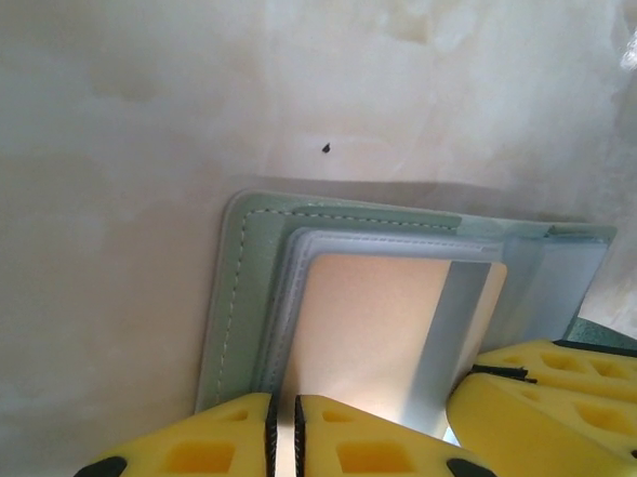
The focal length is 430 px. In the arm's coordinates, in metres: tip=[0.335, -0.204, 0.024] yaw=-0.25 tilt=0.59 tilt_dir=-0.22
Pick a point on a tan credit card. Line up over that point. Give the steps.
Tan credit card: pixel (377, 331)
Where the gripper would land: (281, 407)
Offset right in the image ≈ 0.026 m
Offset up in the image ≈ 0.013 m
Image right, in the arm's axes = (cos(yaw), sin(yaw)) = (cos(-0.25), sin(-0.25)) = (0.969, -0.247)
Image up, in the arm's axes = (-sin(yaw), cos(yaw)) = (0.247, 0.969)
Move = offset right × image right + offset up × image up = 0.026 × (0.969, -0.247) + 0.013 × (0.247, 0.969) = (0.028, 0.006) m
Goal = tip + move = (0.335, -0.204) + (0.028, 0.006) = (0.363, -0.198) m
Length of the move = √(0.028² + 0.006²) = 0.029 m
Lined up already (within 0.02 m)? 0.029 ≥ 0.02, so no
